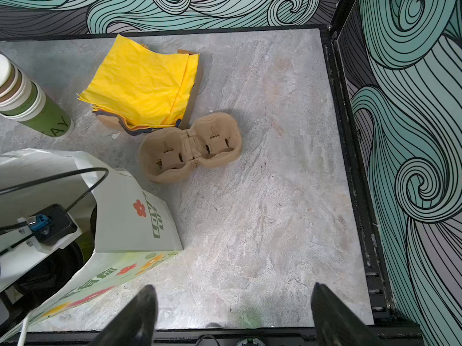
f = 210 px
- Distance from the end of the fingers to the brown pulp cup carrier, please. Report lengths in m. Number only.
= 0.417
